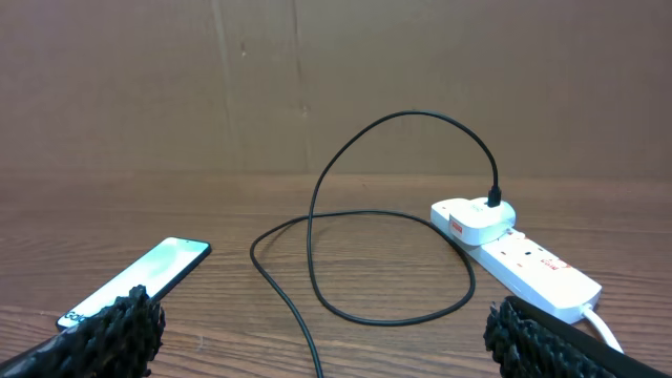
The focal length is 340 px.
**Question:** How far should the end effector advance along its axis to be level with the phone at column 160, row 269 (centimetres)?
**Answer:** 25.1 cm

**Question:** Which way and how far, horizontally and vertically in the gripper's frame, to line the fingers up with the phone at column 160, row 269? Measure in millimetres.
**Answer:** 206 mm left and 183 mm down

